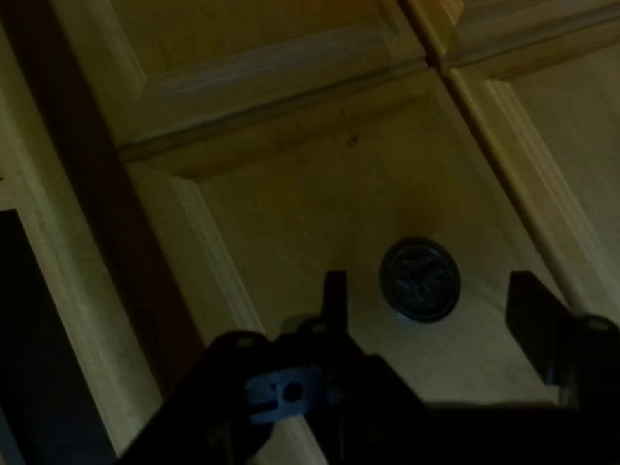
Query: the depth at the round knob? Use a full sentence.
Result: The distance between the camera and the round knob comes out to 16.4 cm.
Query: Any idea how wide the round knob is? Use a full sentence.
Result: To fit around the round knob, the fingers should spread 2.9 cm.
